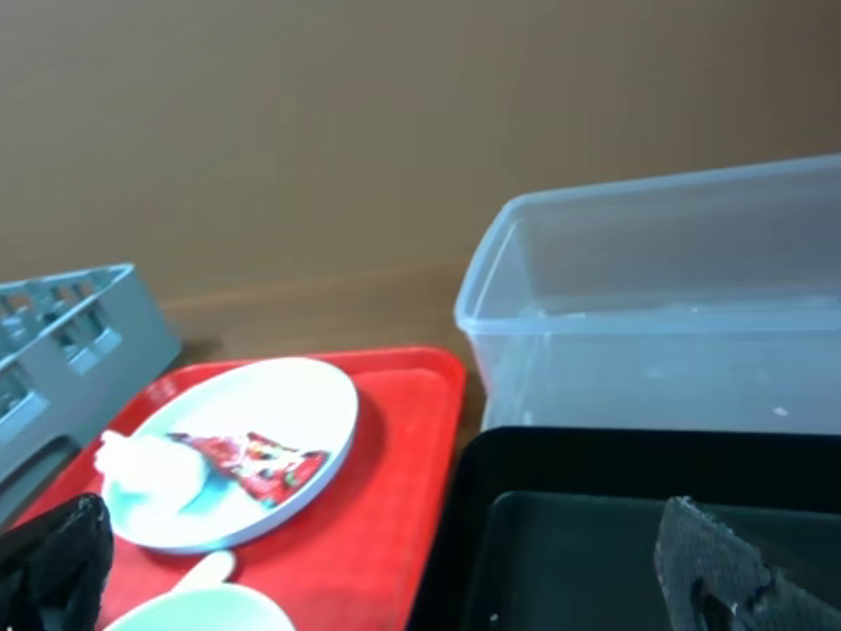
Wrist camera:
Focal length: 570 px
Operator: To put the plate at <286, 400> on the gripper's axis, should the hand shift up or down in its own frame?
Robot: In the gripper frame, the vertical direction toward the plate at <286, 400> is down.
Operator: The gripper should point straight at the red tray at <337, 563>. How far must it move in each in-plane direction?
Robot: Needs 2.6 cm left and 17.7 cm down to point at the red tray.
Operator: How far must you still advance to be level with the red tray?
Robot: Still 14.9 cm.
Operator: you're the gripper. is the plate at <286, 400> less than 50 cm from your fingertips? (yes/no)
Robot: yes
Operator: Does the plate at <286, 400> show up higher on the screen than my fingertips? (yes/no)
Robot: Yes.
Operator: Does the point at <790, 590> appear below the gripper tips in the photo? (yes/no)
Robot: Yes.
